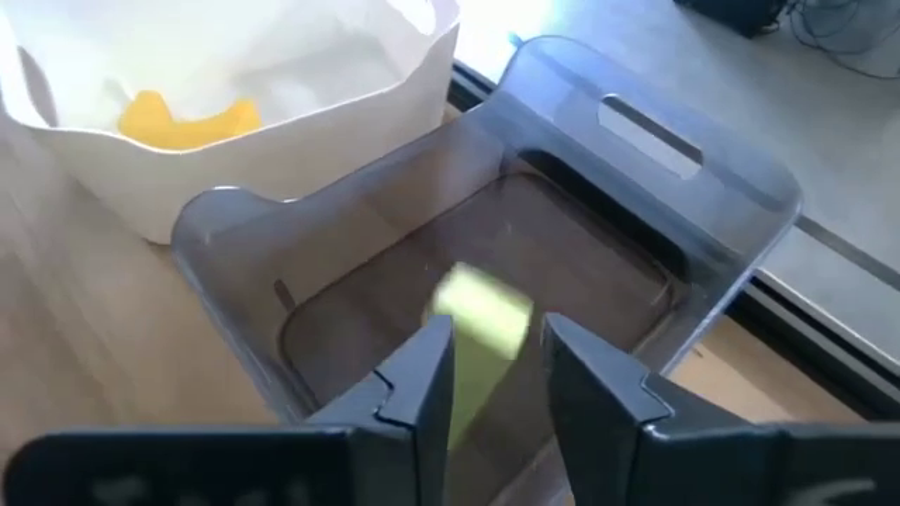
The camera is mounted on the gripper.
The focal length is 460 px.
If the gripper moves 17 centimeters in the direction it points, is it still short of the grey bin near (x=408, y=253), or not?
no
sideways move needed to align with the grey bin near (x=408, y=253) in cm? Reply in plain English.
From here, 3.7 centimeters to the left.
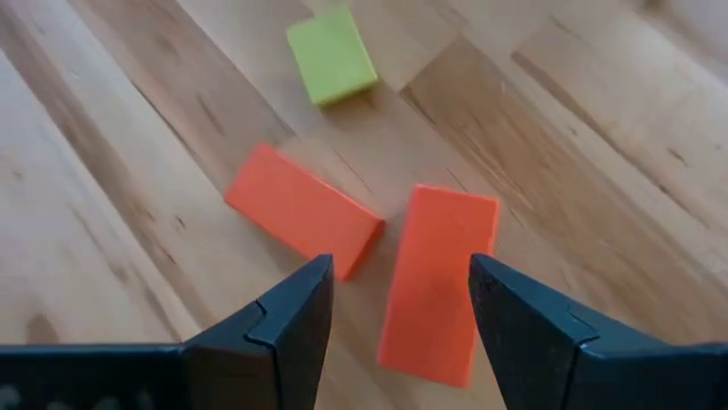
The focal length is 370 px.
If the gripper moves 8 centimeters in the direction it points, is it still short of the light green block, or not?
no
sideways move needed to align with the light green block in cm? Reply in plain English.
From here, 2.6 centimeters to the left.
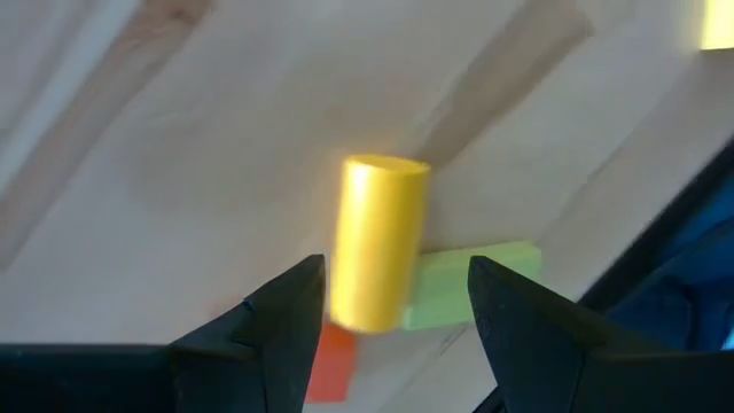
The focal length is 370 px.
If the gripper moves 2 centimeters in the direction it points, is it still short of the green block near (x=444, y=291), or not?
yes
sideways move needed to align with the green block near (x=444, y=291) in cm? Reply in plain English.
From here, 2.2 centimeters to the right.
